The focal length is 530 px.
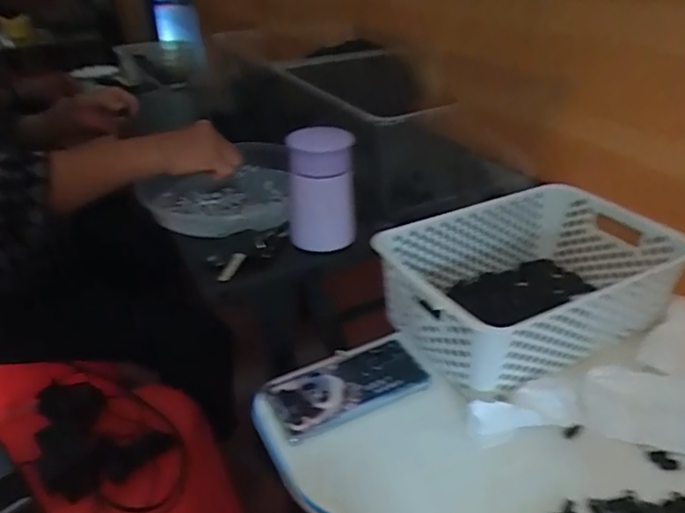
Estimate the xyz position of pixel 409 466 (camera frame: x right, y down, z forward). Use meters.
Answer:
(0.072, 0.227, 0.575)

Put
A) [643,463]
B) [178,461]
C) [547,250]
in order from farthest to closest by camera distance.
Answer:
[547,250] → [178,461] → [643,463]

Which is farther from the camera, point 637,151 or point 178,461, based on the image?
point 637,151

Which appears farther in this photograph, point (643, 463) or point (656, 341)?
point (656, 341)

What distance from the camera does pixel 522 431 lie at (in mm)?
497

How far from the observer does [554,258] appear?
2.542 feet

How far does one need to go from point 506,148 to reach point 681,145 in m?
0.26

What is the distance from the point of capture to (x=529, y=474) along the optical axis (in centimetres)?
46.1

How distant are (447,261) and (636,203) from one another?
14.21 inches

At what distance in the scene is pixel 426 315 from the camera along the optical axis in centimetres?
56.3

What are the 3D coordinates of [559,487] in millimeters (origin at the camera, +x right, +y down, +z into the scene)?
(185, 196, 454)

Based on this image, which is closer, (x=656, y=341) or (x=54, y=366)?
(x=656, y=341)

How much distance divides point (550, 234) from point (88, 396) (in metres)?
0.72

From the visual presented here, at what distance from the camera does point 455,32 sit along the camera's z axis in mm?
961

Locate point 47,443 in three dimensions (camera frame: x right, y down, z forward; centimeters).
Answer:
(-40.4, 25.5, 72.8)

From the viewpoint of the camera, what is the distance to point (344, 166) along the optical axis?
596 millimetres

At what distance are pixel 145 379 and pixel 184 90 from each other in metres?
1.71

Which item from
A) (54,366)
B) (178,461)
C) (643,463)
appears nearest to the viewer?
(643,463)

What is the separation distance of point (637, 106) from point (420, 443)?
0.57m

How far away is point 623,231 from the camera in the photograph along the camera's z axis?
68.8cm

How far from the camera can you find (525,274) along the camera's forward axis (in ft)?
2.46

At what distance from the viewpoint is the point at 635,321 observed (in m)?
0.61

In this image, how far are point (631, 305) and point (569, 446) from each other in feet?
0.55
